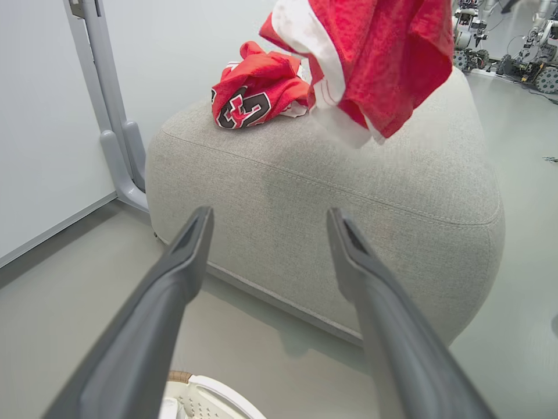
From the camera's viewpoint, the farther of the spot at pixel (519, 78) and the spot at pixel (154, 287) is the spot at pixel (519, 78).
The distance from the spot at pixel (491, 326) to the spot at pixel (478, 184) is 16.7 in.
The spot at pixel (491, 326) sits 23.9 in from the camera.
The spot at pixel (519, 78) lies at a distance from the spot at pixel (426, 133) of about 128.8 in.
